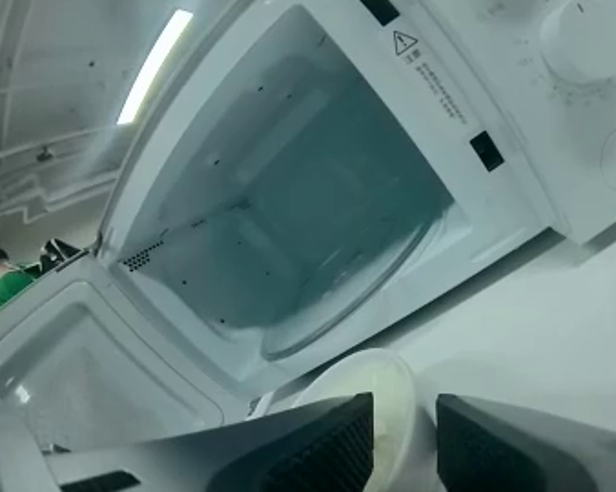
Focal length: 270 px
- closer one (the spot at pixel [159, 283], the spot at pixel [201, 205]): the spot at pixel [159, 283]
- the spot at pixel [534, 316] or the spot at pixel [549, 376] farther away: the spot at pixel [534, 316]
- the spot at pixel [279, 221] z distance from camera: 0.50 m
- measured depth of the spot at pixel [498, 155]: 0.13 m
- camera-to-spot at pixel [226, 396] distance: 0.27 m
